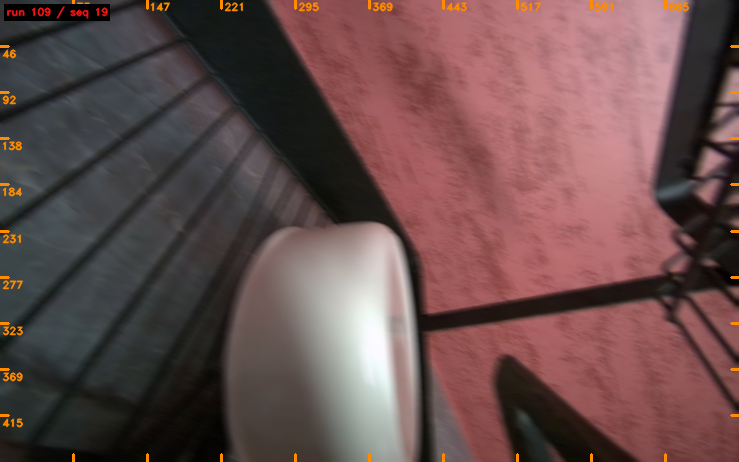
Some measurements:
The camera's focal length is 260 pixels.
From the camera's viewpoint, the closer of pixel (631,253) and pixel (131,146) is pixel (131,146).
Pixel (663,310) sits 0.292 meters from the camera.
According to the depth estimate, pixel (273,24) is 0.129 meters from the camera.
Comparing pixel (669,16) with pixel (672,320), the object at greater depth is pixel (669,16).
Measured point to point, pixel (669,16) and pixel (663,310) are 0.276 meters apart.
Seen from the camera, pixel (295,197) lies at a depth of 0.209 meters.
